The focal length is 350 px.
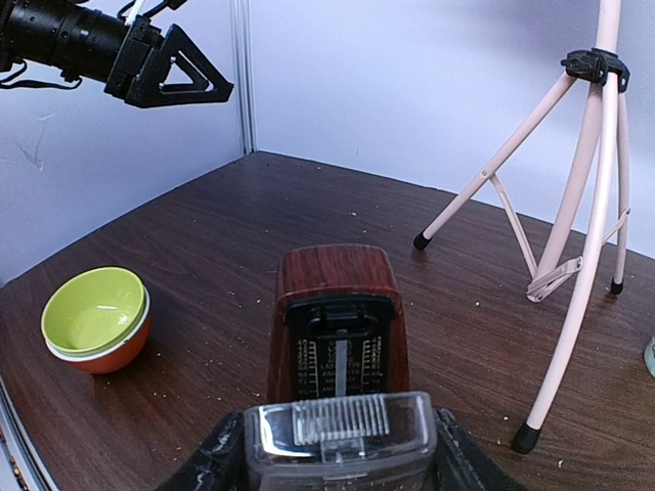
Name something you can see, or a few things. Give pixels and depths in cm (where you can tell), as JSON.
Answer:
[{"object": "clear plastic cover", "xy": [339, 432]}, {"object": "pyramid metronome", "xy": [339, 307], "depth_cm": 10.0}]

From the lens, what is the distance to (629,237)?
469 millimetres

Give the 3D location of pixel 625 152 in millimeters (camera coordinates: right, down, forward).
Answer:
(290, -89, 250)

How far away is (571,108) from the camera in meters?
0.452

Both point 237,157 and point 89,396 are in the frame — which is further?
point 237,157

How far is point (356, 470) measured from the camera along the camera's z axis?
6.3 cm

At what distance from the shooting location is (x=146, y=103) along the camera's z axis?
0.706 feet

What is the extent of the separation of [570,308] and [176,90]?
1.113 feet

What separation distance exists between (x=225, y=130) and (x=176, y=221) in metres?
0.354

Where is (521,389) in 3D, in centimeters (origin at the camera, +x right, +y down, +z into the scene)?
(17.8, 13.8, 27.4)

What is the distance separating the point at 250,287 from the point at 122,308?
0.494ft

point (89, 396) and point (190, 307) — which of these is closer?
point (89, 396)

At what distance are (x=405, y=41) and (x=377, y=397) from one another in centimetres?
64.1

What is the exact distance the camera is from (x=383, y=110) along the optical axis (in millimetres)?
643

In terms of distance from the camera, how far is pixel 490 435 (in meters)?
0.239

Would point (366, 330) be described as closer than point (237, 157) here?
Yes

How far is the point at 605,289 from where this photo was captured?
386 millimetres

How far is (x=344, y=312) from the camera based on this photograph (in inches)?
3.97
